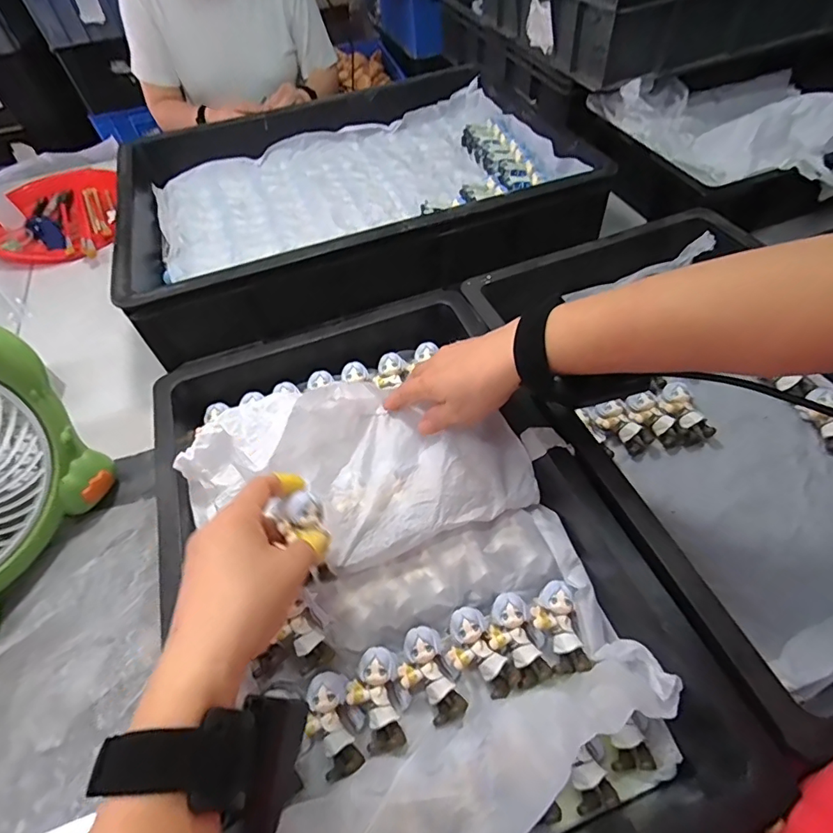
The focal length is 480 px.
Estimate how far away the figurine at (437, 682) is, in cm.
35.2
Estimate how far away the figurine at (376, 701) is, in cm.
34.5
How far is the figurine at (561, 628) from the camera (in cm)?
36.7
